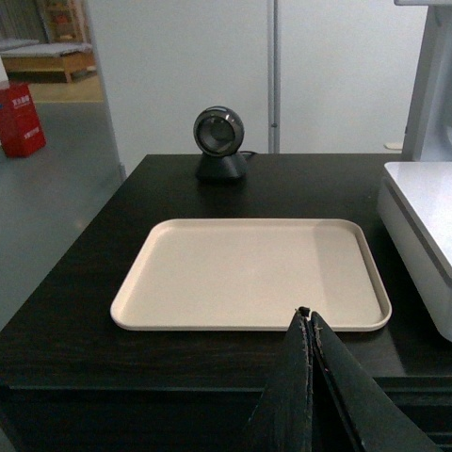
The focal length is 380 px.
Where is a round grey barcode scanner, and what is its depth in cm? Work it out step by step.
Pixel: (217, 126)
Edge pixels: (217, 106), (222, 181)
Apparent size = √((222 - 217)² + (181 - 106)²) = 75 px
Actual size ≈ 13.5 cm
Distance = focal length · actual size / apparent size = 380 · 13.5 / 75 = 68.4 cm
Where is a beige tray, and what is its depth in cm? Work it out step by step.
Pixel: (202, 273)
Edge pixels: (128, 274), (378, 275)
Apparent size = √((378 - 128)² + (275 - 274)²) = 250 px
Actual size ≈ 30.1 cm
Distance = focal length · actual size / apparent size = 380 · 30.1 / 250 = 45.8 cm
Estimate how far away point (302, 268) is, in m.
0.481
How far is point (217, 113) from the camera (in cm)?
67.6
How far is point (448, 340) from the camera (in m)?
0.377
